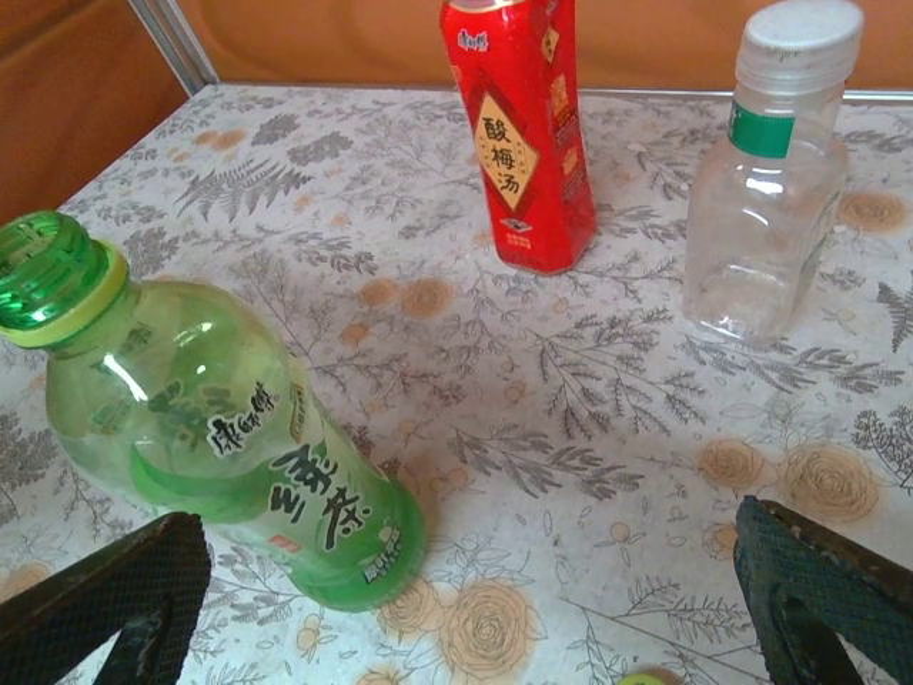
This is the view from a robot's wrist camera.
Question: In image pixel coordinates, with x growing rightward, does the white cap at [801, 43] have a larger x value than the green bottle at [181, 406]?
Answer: yes

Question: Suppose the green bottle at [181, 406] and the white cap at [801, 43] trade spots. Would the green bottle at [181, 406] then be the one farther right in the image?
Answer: yes

